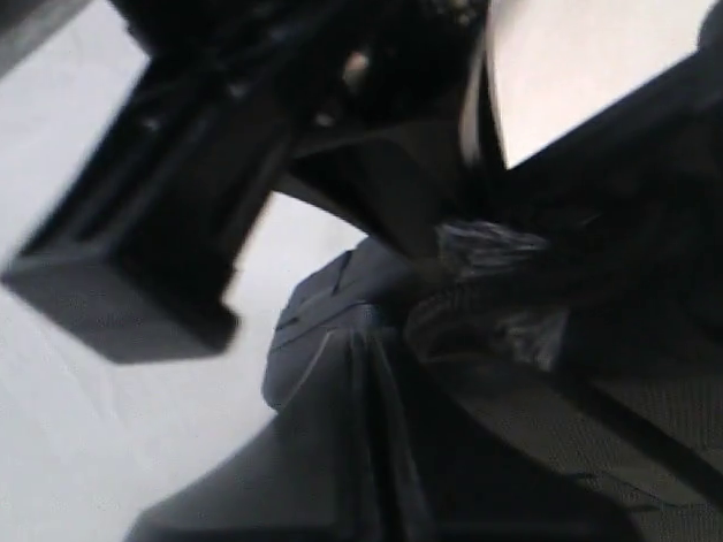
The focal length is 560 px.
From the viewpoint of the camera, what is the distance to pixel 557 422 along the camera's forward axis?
0.570 ft

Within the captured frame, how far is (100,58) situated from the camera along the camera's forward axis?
430mm

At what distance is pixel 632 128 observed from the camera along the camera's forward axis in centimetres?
11.5

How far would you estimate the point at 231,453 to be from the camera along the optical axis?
0.434 metres

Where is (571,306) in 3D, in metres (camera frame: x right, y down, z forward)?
(0.044, 0.007, 0.119)

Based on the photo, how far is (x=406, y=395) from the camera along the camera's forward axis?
0.087 metres

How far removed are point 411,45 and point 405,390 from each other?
0.193 feet

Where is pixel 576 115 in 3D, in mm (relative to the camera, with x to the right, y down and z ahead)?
(178, -129, 468)

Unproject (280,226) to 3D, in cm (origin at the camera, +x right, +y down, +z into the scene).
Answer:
(-7.0, -3.9, 48.8)

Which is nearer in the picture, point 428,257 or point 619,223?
point 619,223

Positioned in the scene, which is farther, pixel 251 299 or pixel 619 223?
pixel 251 299

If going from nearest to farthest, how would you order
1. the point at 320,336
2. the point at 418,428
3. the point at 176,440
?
the point at 418,428, the point at 320,336, the point at 176,440

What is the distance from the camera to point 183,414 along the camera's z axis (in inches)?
16.56

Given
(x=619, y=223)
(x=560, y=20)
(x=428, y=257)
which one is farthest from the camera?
(x=560, y=20)

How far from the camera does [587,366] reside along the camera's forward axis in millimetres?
149

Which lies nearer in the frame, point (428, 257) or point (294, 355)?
point (428, 257)

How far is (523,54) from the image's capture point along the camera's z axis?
58.3 cm

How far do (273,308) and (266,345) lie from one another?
0.101 ft

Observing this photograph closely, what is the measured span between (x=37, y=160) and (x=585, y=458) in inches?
15.26

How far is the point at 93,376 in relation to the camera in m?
0.395

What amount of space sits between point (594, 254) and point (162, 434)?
36.9cm

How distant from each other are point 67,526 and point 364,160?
36.7cm

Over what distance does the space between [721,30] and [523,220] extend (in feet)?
0.173
